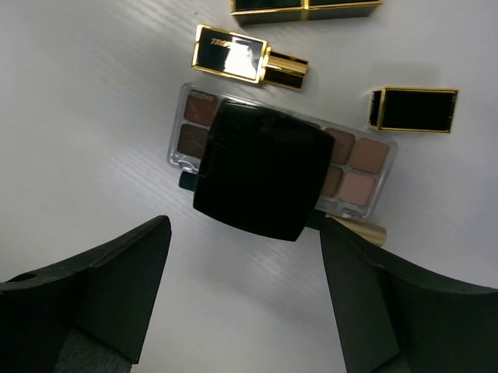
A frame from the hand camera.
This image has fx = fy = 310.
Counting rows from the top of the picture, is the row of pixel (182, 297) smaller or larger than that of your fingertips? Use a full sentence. The row number is larger for pixel (182, 297).
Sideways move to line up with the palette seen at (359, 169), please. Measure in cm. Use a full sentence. Centering the tool tip on the palette seen at (359, 169) calls for a sideways translation of 6.9 centimeters right.
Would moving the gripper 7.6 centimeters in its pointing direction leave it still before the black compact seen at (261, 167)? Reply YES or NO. NO
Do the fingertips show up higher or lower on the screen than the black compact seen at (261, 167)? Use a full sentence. The fingertips are lower in the frame.
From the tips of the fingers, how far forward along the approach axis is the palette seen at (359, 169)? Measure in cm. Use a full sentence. Measured along the approach axis, the fingertips are short of the palette seen at (359, 169) by 4.5 centimeters.
